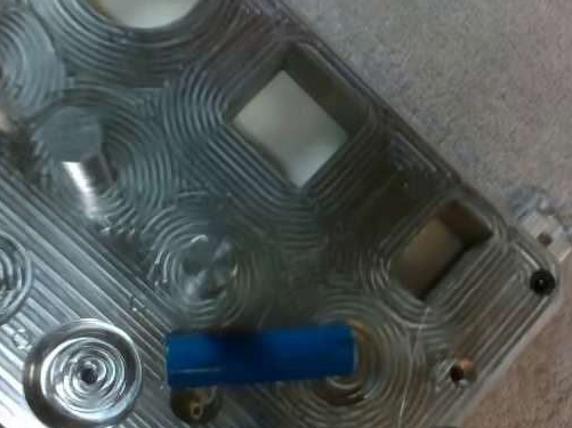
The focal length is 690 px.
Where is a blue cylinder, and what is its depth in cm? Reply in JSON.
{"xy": [202, 361], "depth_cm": 23.0}
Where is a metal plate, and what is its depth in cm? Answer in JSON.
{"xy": [319, 247], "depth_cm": 25.6}
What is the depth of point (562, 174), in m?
0.336
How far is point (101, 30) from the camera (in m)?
0.253
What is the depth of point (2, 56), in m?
0.247
